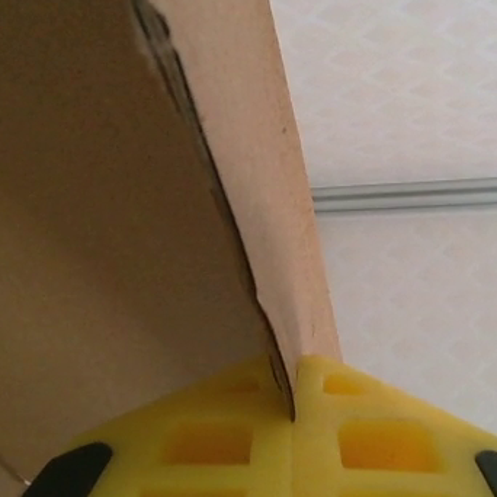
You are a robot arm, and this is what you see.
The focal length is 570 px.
- Is the brown cardboard paper box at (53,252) less than 20 cm away from the gripper tips or not? Write 1 for yes and 0 for no.
- 1
